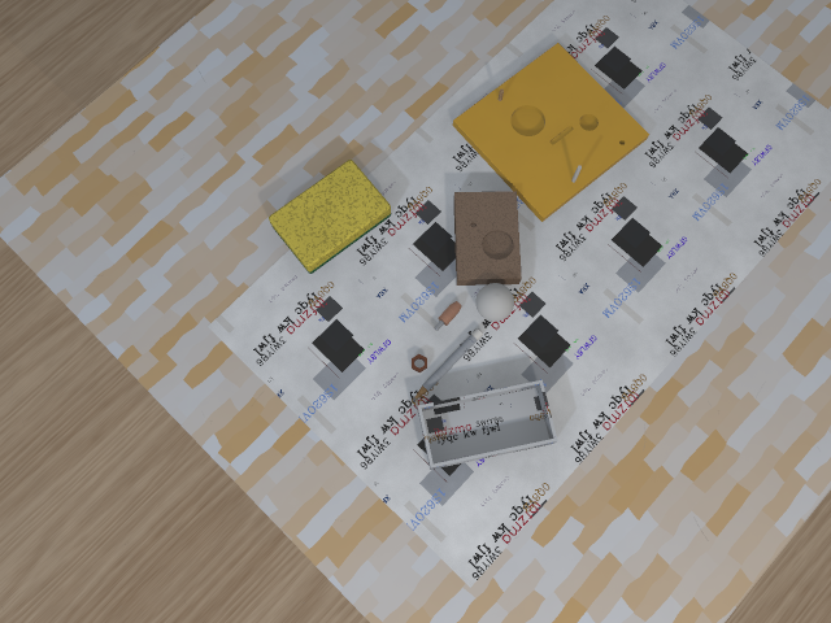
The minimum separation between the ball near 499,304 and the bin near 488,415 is 70 mm.
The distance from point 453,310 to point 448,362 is 55 mm.
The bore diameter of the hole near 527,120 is 39 mm.
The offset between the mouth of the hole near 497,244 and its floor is 6 mm.
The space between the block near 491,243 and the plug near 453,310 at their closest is 19 mm.
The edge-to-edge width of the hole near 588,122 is 21 mm.
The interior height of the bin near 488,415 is 23 mm.
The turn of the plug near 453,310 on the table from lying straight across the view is 48 deg.
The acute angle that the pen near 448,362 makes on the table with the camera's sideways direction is 46 deg.
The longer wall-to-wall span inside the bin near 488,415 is 121 mm.
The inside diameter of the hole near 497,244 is 34 mm.
